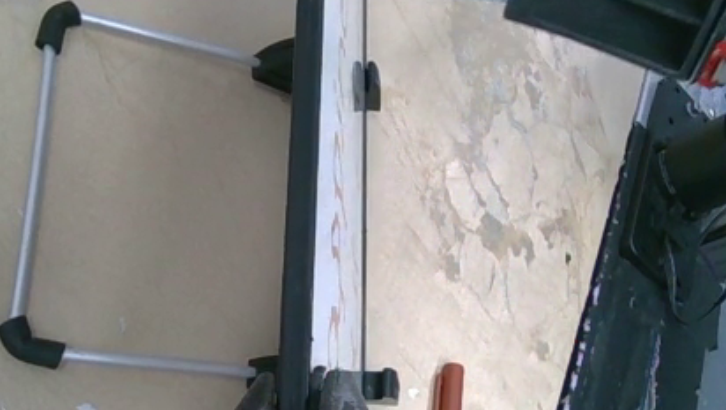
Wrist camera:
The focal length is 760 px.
<question>Tell me the distance between the camera and the surface at (x=622, y=32).
[A] 33 cm [B] 57 cm [C] 97 cm [D] 19 cm</question>
<answer>A</answer>
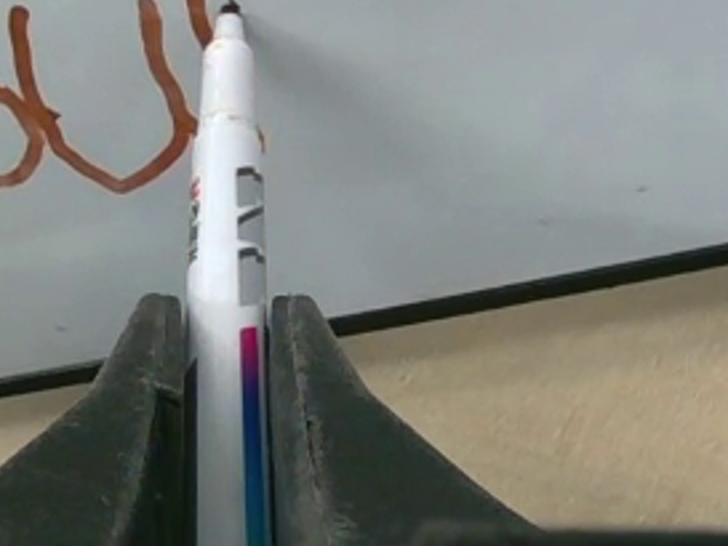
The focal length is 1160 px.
<question>Tell me the distance between the camera and the surface at (x=716, y=422).
[A] 44 cm [B] 9 cm [C] 26 cm [D] 16 cm</question>
<answer>C</answer>
